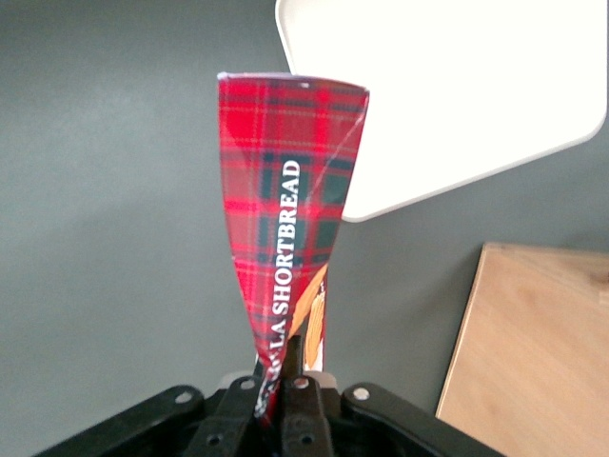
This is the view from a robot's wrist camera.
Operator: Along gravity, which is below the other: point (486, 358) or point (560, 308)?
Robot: point (486, 358)
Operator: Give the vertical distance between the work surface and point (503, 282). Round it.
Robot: around 5 cm
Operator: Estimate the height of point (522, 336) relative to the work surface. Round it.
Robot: around 11 cm
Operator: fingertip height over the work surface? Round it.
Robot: around 29 cm
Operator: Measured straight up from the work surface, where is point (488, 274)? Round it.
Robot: around 3 cm
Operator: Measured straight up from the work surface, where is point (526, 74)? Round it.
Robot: around 0 cm
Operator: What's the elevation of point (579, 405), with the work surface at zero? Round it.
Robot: around 19 cm
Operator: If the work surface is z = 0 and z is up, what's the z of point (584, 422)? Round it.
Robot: around 20 cm
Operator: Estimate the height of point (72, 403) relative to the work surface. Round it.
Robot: around 0 cm
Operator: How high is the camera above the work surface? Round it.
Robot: around 43 cm
